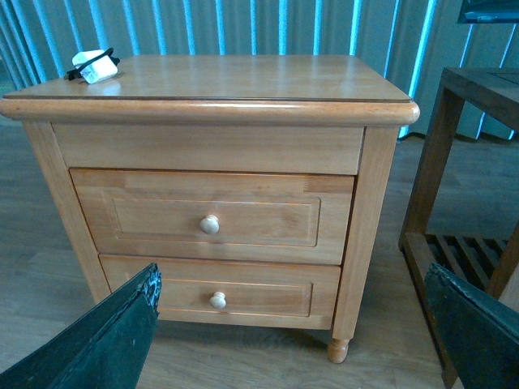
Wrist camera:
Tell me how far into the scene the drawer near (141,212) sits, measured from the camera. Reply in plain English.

The drawer near (141,212) sits 44.4cm from the camera.

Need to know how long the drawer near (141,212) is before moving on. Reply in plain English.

The maximum extent of the drawer near (141,212) is roughly 36.3cm.

